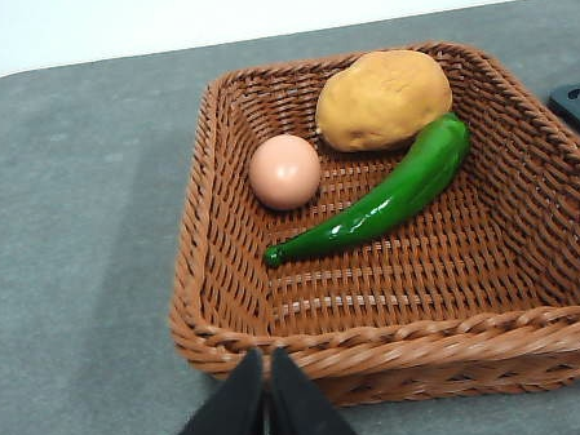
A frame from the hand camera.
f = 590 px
### Give me the depth of the green pepper seen at (380, 203). I need it in cm. Number only.
31.8

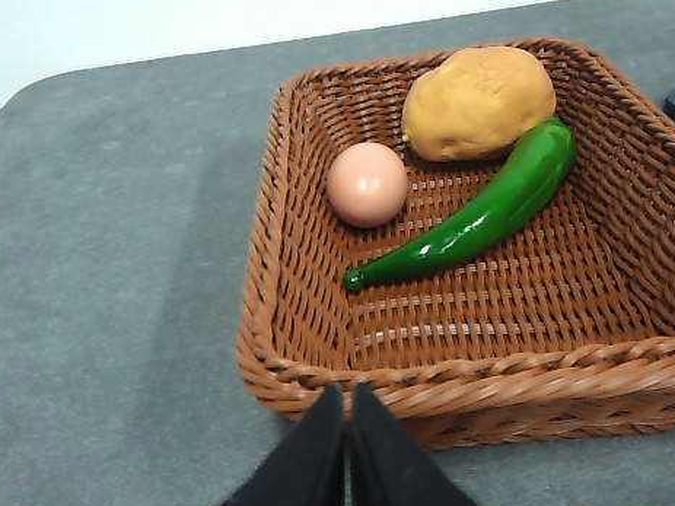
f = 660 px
### Give me the depth of the basket seen at (292, 260). I need it in cm. Number only.
27.7

